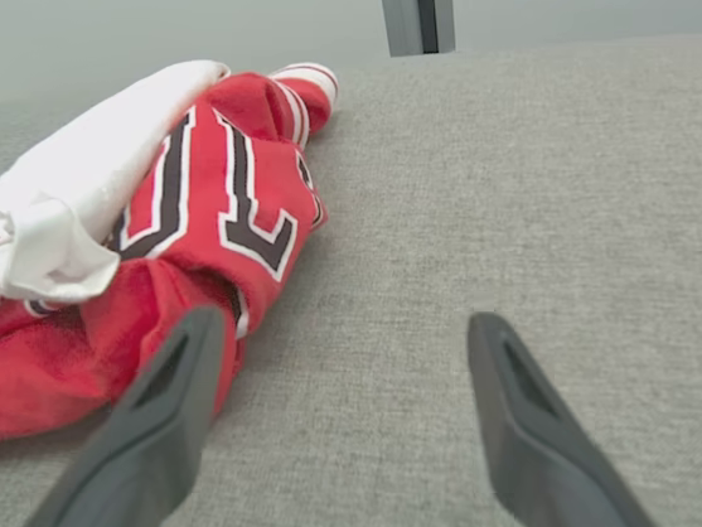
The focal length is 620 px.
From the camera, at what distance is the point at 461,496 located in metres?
0.14

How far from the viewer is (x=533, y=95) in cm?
29.8

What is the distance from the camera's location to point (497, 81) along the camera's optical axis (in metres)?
0.32

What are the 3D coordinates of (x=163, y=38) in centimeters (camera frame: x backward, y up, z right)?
(-71.4, 25.6, -21.4)

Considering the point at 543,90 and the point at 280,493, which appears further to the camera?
the point at 543,90

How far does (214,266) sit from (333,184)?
0.367 ft

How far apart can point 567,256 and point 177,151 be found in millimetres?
124

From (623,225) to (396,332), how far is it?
8.6 cm

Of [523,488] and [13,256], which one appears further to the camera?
[13,256]

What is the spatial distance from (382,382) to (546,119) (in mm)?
160

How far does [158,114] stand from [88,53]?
641mm

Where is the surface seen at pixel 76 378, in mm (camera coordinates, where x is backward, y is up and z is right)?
(-156, -29, -70)

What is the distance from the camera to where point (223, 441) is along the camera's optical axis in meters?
0.17

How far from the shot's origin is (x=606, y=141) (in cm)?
24.8

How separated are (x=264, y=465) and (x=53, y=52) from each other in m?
0.75

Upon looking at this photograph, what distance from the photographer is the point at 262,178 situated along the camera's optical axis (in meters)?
0.18

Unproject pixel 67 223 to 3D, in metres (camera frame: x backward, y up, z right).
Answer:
(-0.148, 0.010, -0.068)

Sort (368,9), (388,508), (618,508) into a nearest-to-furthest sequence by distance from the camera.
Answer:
(618,508) < (388,508) < (368,9)

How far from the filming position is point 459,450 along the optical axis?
0.499 ft

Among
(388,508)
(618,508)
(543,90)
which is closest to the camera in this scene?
(618,508)

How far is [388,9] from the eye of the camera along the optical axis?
2.162 ft

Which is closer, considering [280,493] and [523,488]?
[523,488]

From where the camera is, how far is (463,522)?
0.14 metres
